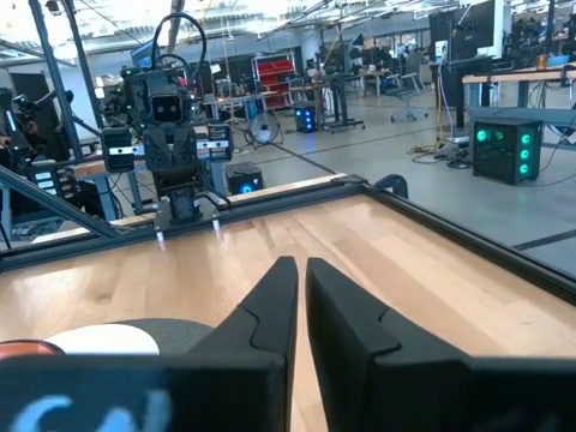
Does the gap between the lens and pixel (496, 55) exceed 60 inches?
yes

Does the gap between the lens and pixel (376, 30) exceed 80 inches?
yes

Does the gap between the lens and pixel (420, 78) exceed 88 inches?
yes

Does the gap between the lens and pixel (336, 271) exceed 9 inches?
no

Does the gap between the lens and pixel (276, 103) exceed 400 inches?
no

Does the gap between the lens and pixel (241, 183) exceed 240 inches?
no

